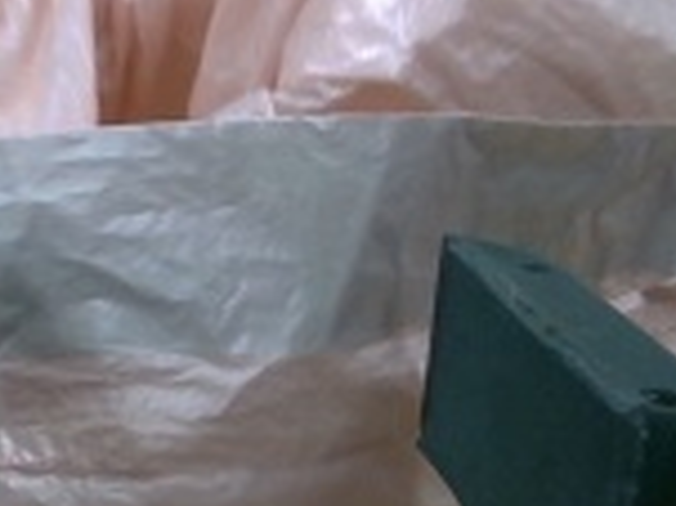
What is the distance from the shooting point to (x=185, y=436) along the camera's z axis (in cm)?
12.4

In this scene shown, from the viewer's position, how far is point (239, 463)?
12.4cm

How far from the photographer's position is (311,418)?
0.125 meters

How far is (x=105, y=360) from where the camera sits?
0.115 m

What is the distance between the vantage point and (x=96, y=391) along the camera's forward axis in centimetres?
11.5

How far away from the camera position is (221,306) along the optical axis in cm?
11.6

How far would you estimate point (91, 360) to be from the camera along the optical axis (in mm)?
115

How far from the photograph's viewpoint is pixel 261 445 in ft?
0.402
